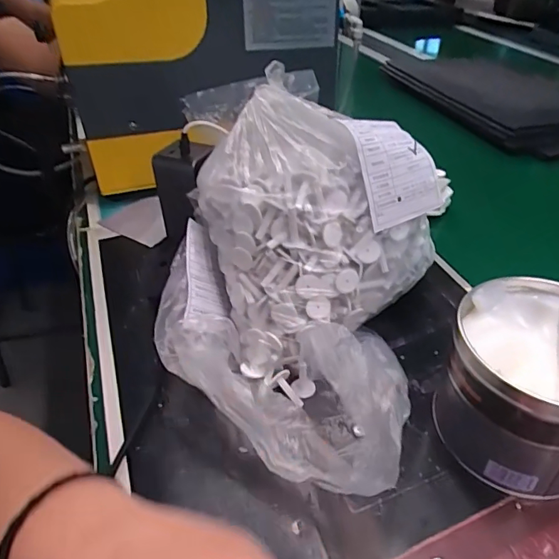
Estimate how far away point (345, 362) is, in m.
0.324
